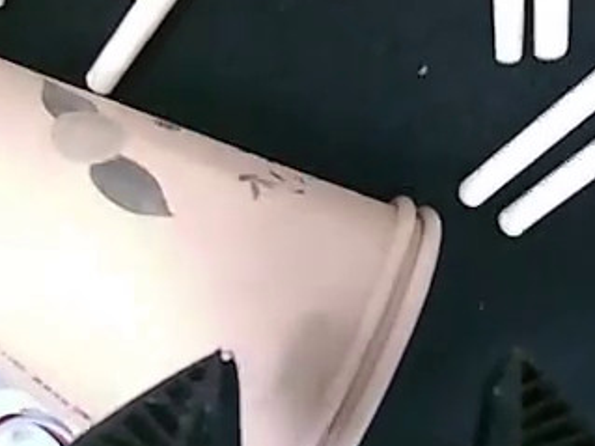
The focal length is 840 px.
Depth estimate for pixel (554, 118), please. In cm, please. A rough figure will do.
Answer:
roughly 17 centimetres
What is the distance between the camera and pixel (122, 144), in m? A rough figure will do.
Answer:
roughly 0.15 metres
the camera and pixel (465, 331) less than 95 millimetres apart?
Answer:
no
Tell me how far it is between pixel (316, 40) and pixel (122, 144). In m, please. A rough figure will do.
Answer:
roughly 0.04 metres
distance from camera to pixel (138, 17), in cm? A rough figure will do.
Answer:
roughly 16 centimetres
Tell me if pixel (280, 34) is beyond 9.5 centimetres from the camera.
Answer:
yes
